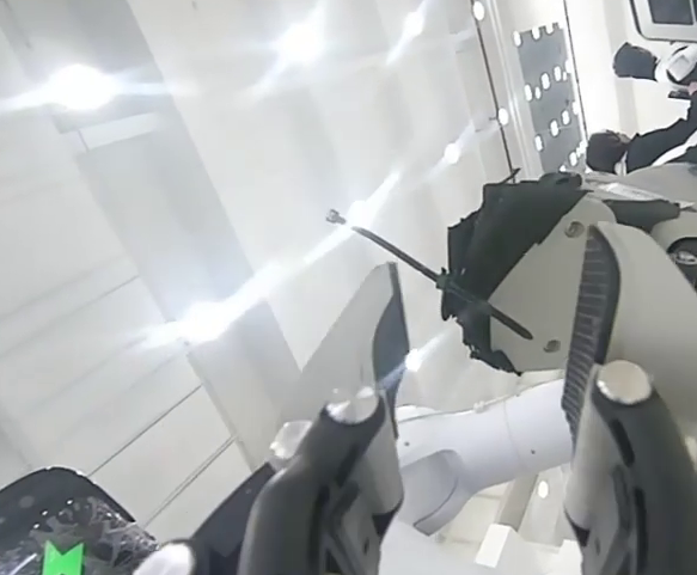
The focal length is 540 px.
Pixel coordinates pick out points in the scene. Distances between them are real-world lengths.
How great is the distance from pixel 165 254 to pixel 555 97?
17.377 feet

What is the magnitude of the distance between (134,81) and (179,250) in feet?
4.850

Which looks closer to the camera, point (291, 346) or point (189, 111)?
point (189, 111)

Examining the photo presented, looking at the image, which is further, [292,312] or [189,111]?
[292,312]

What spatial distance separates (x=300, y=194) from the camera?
18.581 feet

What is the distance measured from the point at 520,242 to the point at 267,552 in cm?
10.0

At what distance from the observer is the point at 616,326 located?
8.5 cm

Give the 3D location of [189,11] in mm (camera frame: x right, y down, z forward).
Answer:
(-1304, -2437, 5038)

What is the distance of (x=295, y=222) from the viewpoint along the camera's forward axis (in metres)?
5.621

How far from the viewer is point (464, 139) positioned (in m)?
6.979

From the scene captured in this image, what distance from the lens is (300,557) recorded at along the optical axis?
7.2 cm

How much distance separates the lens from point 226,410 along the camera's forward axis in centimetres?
566.8

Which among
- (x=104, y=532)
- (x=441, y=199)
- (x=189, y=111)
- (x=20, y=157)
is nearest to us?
(x=104, y=532)

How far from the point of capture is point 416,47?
6.459 metres

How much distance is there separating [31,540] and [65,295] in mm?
4549

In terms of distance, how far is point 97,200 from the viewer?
16.380 ft

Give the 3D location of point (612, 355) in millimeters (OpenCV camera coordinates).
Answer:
(46, 12, 85)

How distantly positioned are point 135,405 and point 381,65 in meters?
4.267

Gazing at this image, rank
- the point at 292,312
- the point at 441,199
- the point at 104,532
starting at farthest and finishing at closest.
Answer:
the point at 441,199
the point at 292,312
the point at 104,532

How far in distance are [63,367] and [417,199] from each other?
3.814 m

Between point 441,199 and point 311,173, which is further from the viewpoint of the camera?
point 441,199

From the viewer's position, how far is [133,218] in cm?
514.7

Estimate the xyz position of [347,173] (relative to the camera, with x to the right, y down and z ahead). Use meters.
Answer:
(0.058, -1.250, 5.928)
